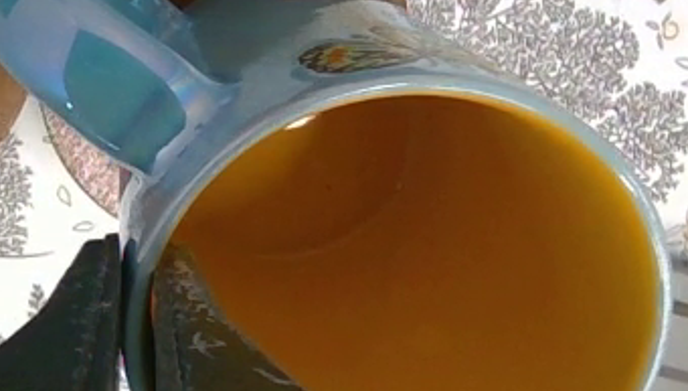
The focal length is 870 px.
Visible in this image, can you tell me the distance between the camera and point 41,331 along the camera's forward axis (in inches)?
3.78

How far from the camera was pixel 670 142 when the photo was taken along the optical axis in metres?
0.328

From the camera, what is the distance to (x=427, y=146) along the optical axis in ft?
0.681

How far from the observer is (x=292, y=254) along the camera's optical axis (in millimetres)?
217

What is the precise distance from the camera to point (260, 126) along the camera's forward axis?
120mm

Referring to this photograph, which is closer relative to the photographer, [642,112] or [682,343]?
[642,112]

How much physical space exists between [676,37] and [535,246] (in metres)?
0.166

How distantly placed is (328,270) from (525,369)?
2.23 inches

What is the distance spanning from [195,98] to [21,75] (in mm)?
27

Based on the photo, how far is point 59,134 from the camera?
0.240m

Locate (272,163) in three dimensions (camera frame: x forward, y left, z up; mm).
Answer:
(208, 18, 8)

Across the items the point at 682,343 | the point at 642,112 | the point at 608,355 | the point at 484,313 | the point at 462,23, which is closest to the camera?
the point at 608,355

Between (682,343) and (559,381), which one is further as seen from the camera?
(682,343)

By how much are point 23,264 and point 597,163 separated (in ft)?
0.594

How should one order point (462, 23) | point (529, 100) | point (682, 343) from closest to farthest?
1. point (529, 100)
2. point (462, 23)
3. point (682, 343)

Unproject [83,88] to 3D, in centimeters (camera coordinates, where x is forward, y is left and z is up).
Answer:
(12.3, 3.8, 1.6)

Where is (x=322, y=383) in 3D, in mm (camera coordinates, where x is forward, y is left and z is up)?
(179, 5, -37)

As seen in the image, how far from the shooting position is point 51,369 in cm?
8.5

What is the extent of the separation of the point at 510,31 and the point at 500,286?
129 millimetres

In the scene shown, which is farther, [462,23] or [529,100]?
[462,23]

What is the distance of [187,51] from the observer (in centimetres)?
13.2

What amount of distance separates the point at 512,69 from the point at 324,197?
10.5 centimetres

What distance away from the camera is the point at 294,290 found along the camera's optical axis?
0.206 metres
